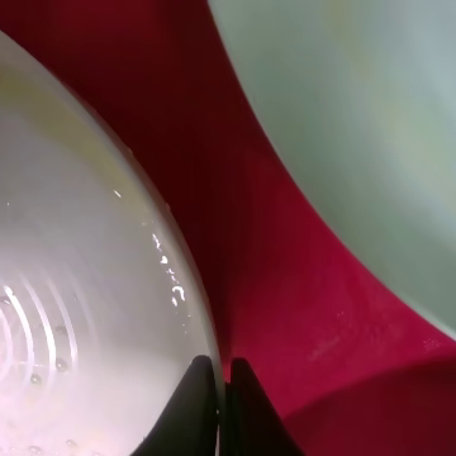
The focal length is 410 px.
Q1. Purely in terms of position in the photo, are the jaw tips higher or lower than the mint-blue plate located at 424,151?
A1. lower

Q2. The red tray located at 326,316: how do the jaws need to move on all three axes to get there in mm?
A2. 25 right, 13 up, 5 forward

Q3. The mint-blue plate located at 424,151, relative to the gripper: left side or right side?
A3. right

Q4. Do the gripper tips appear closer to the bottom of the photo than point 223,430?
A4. no

